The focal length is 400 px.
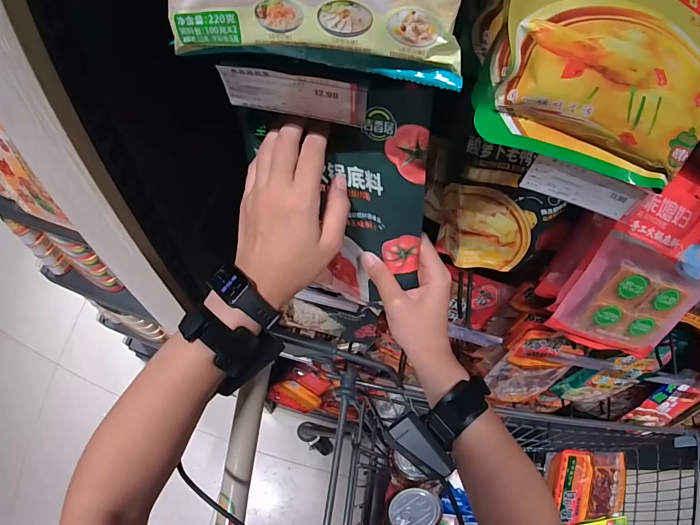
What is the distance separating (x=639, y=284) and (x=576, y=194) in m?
0.221

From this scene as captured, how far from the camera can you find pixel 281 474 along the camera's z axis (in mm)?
1124

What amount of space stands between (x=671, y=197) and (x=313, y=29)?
375 millimetres

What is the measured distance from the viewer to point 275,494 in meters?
1.079

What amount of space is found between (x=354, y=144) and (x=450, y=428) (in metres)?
0.251

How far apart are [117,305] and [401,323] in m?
0.623

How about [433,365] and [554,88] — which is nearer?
[554,88]

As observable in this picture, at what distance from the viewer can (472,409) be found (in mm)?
320

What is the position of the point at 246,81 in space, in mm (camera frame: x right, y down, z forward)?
(-69, -123, 245)

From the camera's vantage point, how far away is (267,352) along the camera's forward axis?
0.331 meters

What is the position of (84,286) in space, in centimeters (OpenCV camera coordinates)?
(-54.5, 5.0, 69.7)

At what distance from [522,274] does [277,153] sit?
0.451 m

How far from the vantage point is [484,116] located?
21.7cm

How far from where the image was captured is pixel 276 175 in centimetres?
28.4

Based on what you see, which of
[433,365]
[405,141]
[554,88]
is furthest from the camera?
[433,365]

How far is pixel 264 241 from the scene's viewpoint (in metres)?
0.289

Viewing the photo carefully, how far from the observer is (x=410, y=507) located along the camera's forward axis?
538mm

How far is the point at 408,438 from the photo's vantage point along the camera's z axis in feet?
1.060

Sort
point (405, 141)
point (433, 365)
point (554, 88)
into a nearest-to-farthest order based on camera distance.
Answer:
point (554, 88)
point (405, 141)
point (433, 365)

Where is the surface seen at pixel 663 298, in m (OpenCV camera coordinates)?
(0.380, 0.043, 0.374)

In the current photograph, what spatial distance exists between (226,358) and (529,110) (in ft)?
0.846
